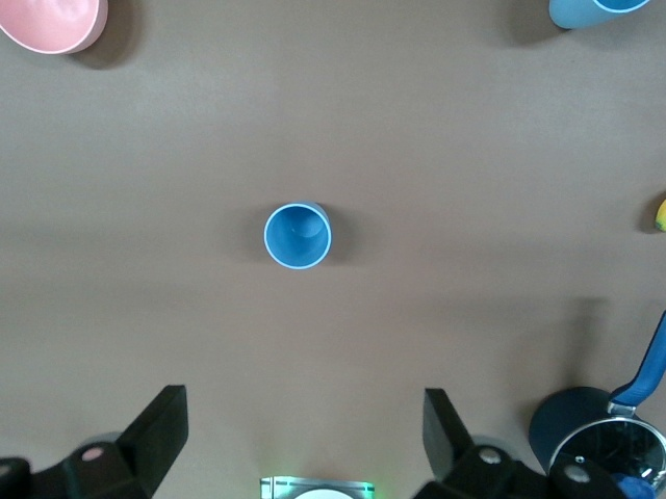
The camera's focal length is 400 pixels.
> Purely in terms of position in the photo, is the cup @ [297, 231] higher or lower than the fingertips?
In the photo, the cup @ [297, 231] appears higher than the fingertips.
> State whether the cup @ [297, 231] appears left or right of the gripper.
Left for the cup @ [297, 231].
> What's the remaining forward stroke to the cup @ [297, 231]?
I'd say 17 inches.
